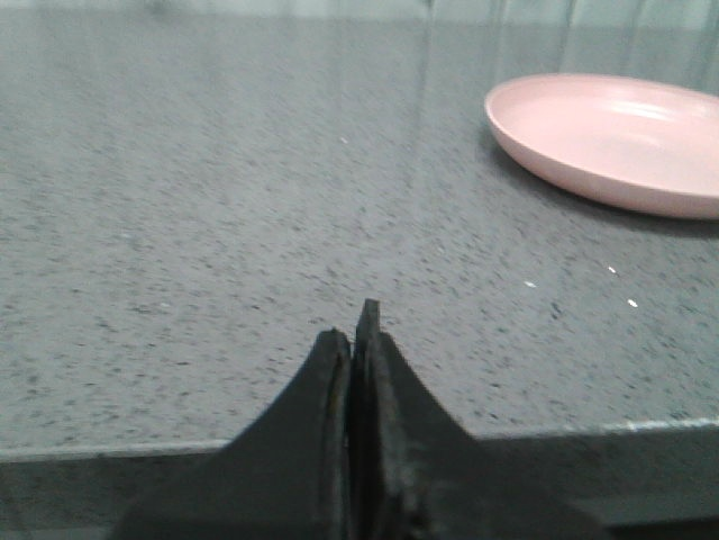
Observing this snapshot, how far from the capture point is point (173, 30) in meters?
0.635

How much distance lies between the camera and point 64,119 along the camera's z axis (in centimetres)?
39.6

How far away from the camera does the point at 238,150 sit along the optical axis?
1.199 ft

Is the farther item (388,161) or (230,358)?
(388,161)

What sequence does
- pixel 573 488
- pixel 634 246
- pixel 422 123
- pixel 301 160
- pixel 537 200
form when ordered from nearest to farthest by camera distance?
pixel 573 488 → pixel 634 246 → pixel 537 200 → pixel 301 160 → pixel 422 123

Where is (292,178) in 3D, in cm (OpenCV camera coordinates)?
(-4.1, -4.0, 33.4)

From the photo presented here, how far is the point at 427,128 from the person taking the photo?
41.0cm

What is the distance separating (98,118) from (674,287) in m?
0.381

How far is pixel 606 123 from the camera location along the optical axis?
0.418 meters

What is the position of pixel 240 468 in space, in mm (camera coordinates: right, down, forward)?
(-14, 26, 65)

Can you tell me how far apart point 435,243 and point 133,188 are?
0.174 m

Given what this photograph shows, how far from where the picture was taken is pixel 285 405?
0.280 feet

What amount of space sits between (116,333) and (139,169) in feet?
0.490

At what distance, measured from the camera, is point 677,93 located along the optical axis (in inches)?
16.26

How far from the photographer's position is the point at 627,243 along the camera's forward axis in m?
0.285

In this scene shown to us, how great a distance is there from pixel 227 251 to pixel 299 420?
0.633ft
